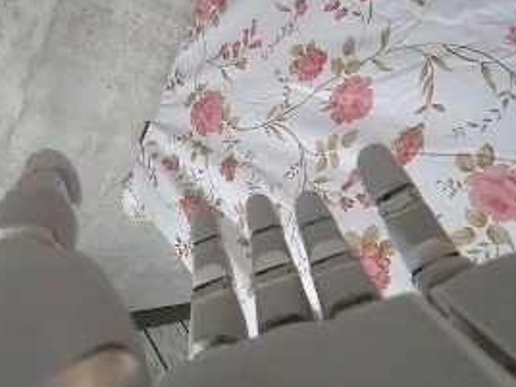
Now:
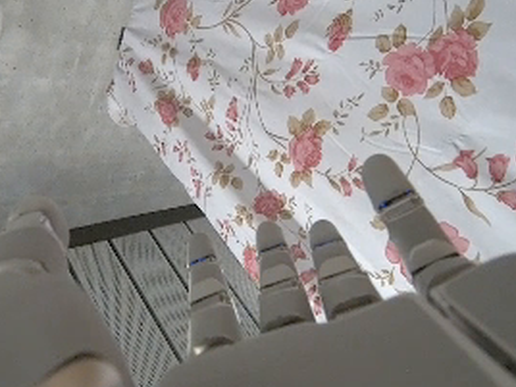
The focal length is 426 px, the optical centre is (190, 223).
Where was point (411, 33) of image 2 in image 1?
[500, 154]
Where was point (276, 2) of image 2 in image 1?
[329, 110]
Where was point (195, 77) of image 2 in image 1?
[230, 179]
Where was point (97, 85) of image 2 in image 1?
[109, 176]
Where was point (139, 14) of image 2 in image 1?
[167, 109]
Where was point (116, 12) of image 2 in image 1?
[137, 106]
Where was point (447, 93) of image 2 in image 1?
out of view
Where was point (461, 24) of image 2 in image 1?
out of view
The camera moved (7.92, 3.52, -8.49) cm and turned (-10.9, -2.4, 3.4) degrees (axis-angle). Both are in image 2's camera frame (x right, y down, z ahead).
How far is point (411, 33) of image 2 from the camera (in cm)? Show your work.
Same point in image 1: (500, 154)
Lens distortion: small, but non-square pixels can throw off triangulation
Depth by eye ≈ 49.4 cm
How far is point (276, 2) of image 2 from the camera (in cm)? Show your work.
Same point in image 1: (329, 110)
Lens distortion: small, but non-square pixels can throw off triangulation
Depth by eye ≈ 63.0 cm
